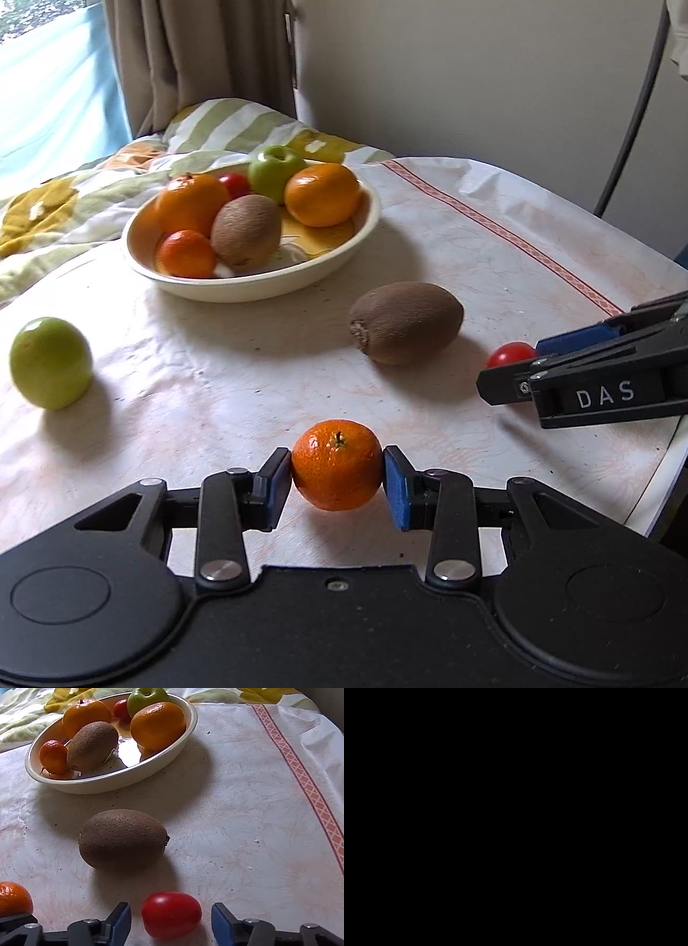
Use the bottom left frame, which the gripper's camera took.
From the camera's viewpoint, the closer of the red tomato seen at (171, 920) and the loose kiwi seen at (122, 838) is the red tomato.
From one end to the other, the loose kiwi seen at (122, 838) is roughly 65 millimeters.
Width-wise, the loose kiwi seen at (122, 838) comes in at 44 millimeters.
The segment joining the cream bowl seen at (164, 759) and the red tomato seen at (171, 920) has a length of 156 millimeters.
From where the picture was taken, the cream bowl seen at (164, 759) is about 237 millimeters away.
